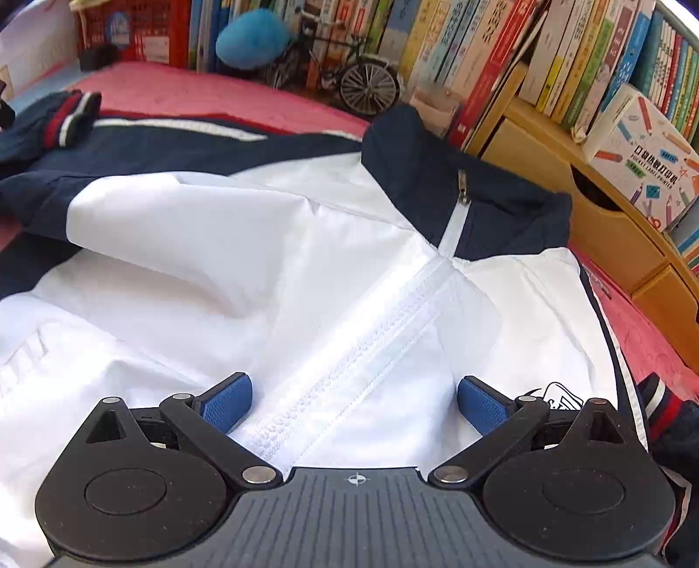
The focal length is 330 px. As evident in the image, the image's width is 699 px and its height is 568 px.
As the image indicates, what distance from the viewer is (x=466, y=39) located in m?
0.234

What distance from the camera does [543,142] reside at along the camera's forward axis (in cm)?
26.2

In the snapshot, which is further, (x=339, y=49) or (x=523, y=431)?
(x=339, y=49)

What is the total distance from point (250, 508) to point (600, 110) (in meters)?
0.404

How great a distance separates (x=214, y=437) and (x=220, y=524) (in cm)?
3.0

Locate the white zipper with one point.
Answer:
[371,341]

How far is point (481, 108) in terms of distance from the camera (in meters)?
0.284

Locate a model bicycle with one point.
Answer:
(354,79)

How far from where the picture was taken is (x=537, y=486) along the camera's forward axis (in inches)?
1.94

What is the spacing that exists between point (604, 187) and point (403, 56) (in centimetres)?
23.7

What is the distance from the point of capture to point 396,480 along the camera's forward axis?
2.24 inches

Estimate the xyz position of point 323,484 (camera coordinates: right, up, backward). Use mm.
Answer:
(-6, -35, -56)

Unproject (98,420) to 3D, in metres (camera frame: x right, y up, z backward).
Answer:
(-0.072, -0.033, -0.066)

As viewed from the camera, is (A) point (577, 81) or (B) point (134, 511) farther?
(A) point (577, 81)

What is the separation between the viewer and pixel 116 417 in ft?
0.232

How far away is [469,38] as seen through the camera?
0.232 meters

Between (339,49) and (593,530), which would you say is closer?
(593,530)

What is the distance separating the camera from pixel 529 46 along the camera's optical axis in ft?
0.706

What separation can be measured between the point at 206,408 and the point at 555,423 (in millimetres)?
107
